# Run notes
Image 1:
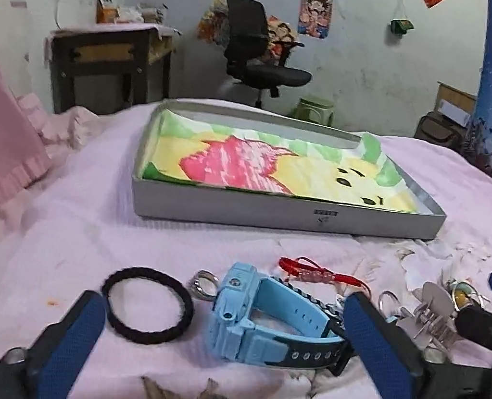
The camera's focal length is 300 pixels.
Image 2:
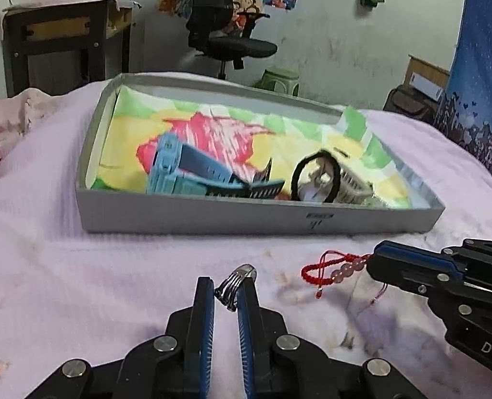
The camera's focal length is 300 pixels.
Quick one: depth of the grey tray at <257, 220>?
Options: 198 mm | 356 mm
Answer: 198 mm
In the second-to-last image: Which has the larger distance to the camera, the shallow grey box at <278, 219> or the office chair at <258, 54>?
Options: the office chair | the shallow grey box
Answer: the office chair
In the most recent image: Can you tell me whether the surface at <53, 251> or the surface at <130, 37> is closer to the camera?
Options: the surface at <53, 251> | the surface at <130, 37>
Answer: the surface at <53, 251>
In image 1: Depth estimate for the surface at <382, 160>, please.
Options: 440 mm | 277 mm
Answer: 440 mm
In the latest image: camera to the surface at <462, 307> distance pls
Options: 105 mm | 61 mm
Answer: 105 mm
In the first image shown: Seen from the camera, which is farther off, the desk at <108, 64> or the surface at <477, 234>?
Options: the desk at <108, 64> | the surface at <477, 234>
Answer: the desk at <108, 64>
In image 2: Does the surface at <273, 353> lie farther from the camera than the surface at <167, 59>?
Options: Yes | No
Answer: No
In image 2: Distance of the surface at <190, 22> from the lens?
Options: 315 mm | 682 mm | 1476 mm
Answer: 1476 mm
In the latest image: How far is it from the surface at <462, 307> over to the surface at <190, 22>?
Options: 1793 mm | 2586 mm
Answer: 1793 mm
